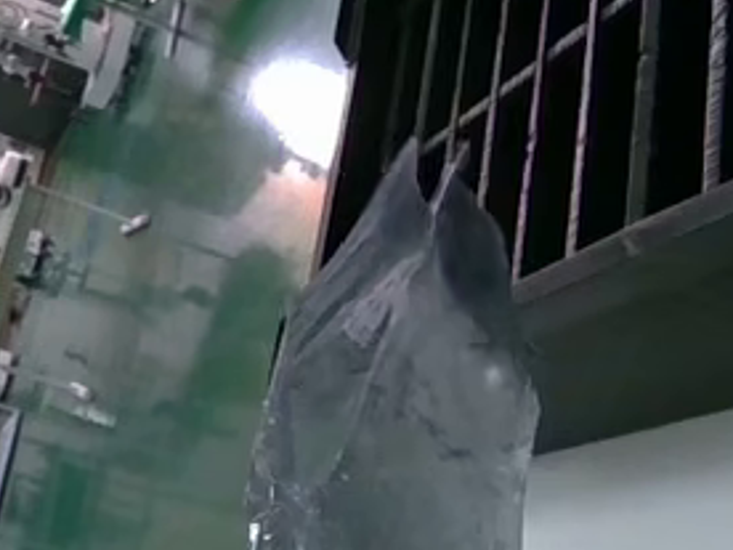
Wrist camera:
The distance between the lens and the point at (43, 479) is 518 centimeters.
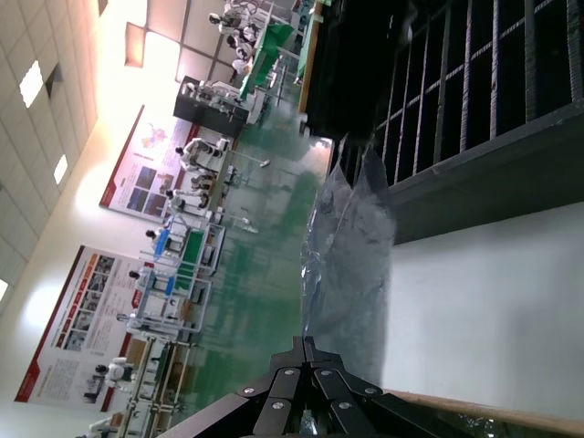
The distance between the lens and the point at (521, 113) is 37 centimeters.
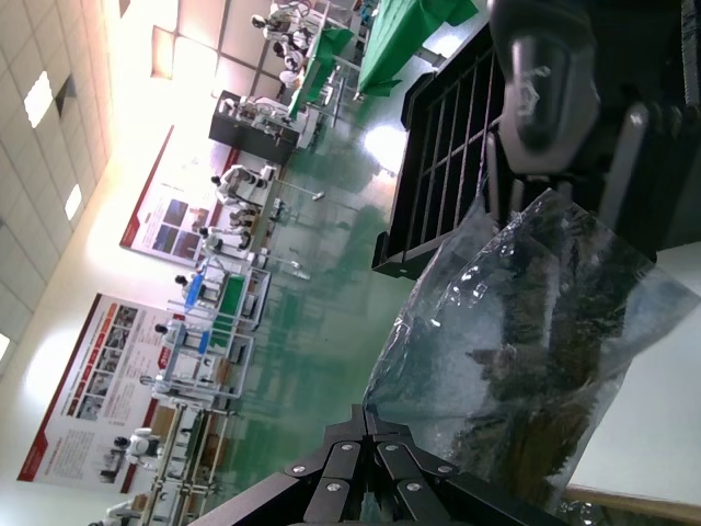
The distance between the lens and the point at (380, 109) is 427 centimeters.
